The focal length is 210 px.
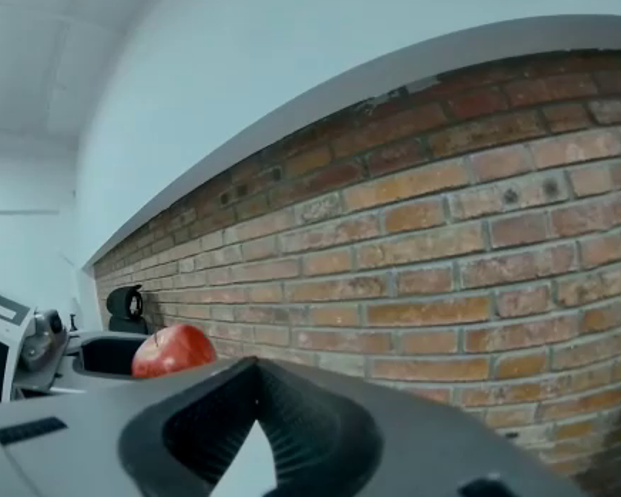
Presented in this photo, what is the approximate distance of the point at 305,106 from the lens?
34.0 centimetres

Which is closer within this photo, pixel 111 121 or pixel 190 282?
pixel 190 282

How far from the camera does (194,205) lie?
64.0cm

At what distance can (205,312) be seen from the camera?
63.5 centimetres

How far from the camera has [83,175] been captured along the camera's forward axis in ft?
3.601

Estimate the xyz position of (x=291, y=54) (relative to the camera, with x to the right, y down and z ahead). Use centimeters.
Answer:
(-2.0, -33.4, 30.0)

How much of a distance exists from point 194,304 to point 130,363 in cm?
55.3

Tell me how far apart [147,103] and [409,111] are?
2.597 ft

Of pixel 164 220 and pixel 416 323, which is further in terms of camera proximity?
pixel 164 220

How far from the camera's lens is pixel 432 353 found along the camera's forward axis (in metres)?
0.360

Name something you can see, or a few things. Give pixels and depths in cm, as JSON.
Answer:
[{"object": "apple", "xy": [173, 349], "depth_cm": 14.3}]

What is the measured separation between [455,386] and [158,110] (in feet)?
3.309

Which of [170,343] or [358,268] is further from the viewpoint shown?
[358,268]

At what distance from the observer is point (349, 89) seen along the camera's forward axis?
1.036 ft

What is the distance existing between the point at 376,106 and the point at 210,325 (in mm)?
747

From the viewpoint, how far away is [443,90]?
32.7 cm

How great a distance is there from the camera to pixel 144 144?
535mm

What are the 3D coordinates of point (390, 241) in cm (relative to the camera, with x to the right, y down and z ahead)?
(14.9, -1.3, 39.5)
